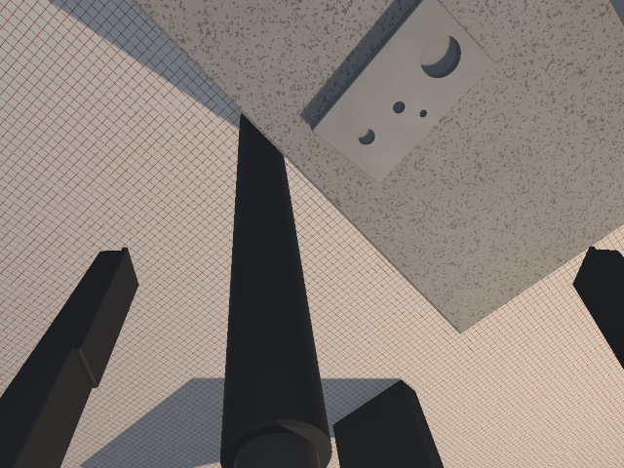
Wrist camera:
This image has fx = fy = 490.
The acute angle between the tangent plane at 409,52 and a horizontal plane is 0 deg.
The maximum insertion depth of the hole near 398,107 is 0.5 cm.
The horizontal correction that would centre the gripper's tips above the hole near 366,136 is 4.9 cm.
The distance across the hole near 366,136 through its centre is 1.0 cm.
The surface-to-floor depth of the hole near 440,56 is 0.7 cm.
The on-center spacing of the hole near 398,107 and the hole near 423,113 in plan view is 1.5 cm.
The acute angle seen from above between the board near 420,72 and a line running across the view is 50 deg.
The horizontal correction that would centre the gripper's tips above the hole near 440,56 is 7.7 cm.
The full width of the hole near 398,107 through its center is 0.7 cm.
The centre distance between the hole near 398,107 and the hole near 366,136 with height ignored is 2.3 cm.
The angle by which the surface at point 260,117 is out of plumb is 90 deg.
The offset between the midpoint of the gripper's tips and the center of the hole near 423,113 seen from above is 7.2 cm.
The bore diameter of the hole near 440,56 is 2.2 cm.
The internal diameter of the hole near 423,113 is 0.4 cm.
